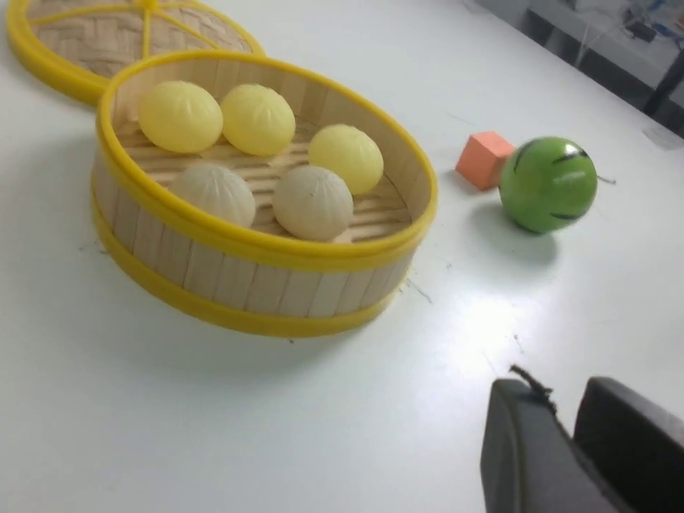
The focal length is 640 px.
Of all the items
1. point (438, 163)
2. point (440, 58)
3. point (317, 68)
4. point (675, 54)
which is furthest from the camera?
point (675, 54)

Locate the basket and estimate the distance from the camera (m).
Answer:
(247, 285), 0.351 m

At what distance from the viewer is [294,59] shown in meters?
0.68

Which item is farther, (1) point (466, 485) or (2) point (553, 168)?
(2) point (553, 168)

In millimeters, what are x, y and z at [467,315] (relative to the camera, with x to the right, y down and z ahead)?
(88, 42, 459)

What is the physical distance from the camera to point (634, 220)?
2.179 feet

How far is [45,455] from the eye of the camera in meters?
0.28

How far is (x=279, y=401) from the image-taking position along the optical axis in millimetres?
345

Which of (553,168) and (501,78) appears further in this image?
(501,78)

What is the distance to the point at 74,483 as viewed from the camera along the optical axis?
274 mm

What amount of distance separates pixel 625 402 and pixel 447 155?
54.0 centimetres

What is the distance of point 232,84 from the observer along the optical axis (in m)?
0.48

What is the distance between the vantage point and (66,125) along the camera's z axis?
45.7 centimetres

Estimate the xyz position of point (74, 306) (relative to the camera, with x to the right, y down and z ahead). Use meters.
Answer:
(-0.145, 0.027, 0.343)

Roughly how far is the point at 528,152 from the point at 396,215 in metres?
0.15

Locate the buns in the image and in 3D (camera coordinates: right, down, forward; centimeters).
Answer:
(258, 120), at (-5.8, -9.4, 44.5)

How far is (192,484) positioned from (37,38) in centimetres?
37.8

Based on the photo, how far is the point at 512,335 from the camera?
0.46 m
